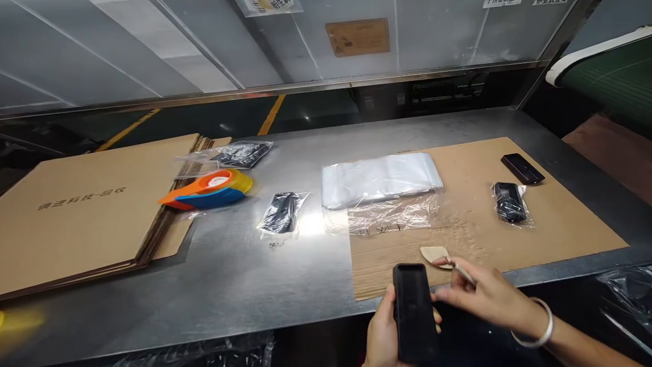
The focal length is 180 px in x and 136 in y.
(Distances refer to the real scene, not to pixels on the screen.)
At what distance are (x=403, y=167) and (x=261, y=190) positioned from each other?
0.41m

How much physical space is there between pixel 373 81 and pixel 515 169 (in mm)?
527

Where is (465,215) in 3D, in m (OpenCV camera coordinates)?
(0.302, 0.099, 0.332)

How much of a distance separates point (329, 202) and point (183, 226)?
382 mm

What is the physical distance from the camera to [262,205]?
572mm

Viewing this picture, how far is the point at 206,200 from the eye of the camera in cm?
61.5

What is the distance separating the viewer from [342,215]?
1.488 feet

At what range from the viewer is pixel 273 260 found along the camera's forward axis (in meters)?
0.46

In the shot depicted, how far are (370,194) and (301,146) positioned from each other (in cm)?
38.4

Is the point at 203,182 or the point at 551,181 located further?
the point at 203,182

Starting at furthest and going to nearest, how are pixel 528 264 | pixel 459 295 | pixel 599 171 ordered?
pixel 599 171, pixel 528 264, pixel 459 295

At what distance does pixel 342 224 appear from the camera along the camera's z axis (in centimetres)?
44.1

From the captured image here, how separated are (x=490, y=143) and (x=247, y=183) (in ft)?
2.44

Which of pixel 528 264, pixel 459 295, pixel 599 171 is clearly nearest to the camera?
pixel 459 295

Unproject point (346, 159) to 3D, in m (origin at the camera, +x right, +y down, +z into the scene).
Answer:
(0.063, -0.102, 0.589)

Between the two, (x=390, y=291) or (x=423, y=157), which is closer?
(x=390, y=291)

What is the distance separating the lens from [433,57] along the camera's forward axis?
420mm

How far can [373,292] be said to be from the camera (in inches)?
12.70

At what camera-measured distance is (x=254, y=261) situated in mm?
472

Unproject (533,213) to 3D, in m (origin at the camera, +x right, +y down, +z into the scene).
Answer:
(0.446, 0.092, 0.273)

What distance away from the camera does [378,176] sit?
1.456 feet

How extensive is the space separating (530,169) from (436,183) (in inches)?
10.47

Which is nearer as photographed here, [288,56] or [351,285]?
[351,285]
